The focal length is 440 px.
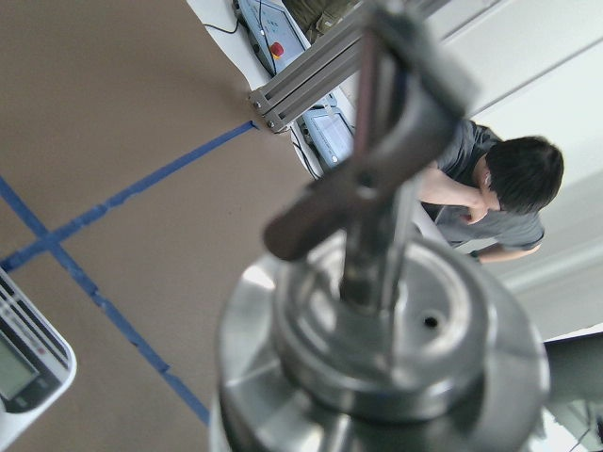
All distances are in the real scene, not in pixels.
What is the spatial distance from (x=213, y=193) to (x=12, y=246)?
8.42 inches

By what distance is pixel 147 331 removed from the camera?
0.341 meters

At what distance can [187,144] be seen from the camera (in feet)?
1.576

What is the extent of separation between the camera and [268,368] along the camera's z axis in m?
0.119

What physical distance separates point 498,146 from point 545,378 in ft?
4.251

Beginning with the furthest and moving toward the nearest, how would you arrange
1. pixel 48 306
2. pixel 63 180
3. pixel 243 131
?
pixel 243 131
pixel 63 180
pixel 48 306

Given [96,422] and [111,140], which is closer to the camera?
[96,422]

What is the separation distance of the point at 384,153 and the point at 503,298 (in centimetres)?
6.8

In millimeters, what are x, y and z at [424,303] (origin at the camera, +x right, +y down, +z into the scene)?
(35, 22, 124)

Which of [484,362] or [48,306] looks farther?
[48,306]

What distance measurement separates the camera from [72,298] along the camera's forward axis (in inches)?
12.14

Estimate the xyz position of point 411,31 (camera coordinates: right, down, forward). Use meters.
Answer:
(0.022, -0.039, 0.089)

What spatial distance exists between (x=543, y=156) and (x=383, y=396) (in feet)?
4.116

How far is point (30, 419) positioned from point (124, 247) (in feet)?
0.496

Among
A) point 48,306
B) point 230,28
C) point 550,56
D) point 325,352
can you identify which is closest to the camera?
point 325,352

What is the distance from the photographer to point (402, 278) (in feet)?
0.426

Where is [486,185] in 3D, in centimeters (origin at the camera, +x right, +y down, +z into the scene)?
(55.3, -11.6, 130.9)

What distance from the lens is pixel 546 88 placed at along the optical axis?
214.3 centimetres

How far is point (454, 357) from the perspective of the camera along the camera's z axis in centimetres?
11.2

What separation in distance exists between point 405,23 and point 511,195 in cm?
128.0

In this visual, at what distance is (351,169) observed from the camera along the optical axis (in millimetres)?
103

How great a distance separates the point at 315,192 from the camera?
0.112 metres
